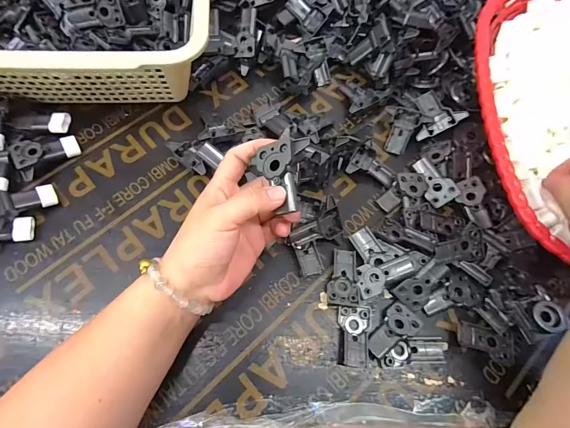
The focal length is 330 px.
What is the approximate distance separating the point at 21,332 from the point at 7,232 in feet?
0.333

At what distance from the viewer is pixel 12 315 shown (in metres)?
0.306

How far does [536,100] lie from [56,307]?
1.792ft

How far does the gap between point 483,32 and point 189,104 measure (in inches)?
13.78

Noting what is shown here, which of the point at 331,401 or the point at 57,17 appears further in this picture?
the point at 57,17

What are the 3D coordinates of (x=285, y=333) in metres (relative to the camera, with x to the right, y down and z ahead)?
(0.000, 0.121, 0.342)

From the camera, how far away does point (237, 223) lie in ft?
0.830

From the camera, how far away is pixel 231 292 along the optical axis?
0.283m

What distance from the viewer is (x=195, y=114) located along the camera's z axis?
0.422m

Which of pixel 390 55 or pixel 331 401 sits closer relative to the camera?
pixel 331 401

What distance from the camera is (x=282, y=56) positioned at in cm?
43.7

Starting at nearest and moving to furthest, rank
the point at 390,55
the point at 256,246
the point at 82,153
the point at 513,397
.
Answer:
the point at 256,246 < the point at 513,397 < the point at 82,153 < the point at 390,55

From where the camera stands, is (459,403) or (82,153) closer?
(459,403)

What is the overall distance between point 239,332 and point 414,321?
177 millimetres

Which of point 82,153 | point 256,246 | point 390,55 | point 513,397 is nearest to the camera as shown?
point 256,246

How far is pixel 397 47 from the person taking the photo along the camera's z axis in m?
0.428

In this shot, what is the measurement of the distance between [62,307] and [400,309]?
13.58 inches

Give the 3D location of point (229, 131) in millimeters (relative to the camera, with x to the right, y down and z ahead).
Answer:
(-69, -100, 406)

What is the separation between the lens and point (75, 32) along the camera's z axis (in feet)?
1.193

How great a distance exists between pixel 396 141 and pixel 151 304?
0.345 m

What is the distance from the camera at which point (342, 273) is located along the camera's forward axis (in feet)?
1.198

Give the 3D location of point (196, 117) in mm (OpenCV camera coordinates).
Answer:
(-115, -124, 421)

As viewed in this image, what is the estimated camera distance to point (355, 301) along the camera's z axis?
1.158 feet
